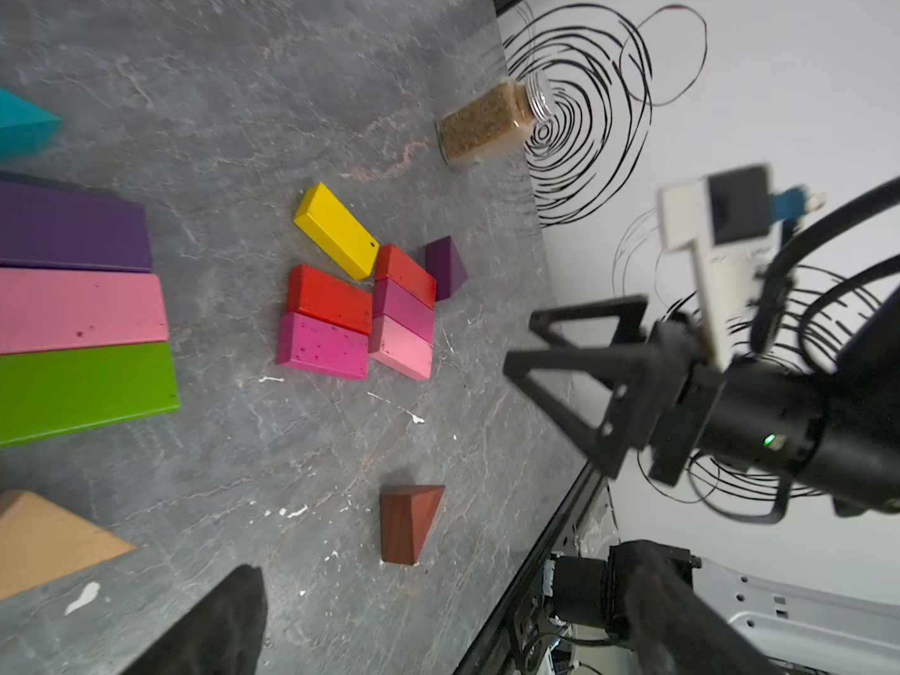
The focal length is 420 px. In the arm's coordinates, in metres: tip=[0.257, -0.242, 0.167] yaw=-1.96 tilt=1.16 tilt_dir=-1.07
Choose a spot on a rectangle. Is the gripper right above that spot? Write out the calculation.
Rectangle: at (10, 313)
Where the gripper would land: (136, 540)
Gap right in the picture ≈ -0.060 m
Gap up in the picture ≈ 0.074 m
Picture right, in the arm's axes = (cos(yaw), sin(yaw)) = (cos(-1.96), sin(-1.96)) = (-0.379, -0.925)
Picture up, in the arm's axes = (-sin(yaw), cos(yaw)) = (0.925, -0.379)
Move = gap right × picture right + gap up × picture up = -0.060 × (-0.379, -0.925) + 0.074 × (0.925, -0.379) = (0.091, 0.027) m
Target = tip + move = (0.257, -0.242) + (0.091, 0.027) = (0.348, -0.215) m
Length of the move = √(0.091² + 0.027²) = 0.095 m
Lined up (within 0.02 m)? 0.095 ≥ 0.02, so no
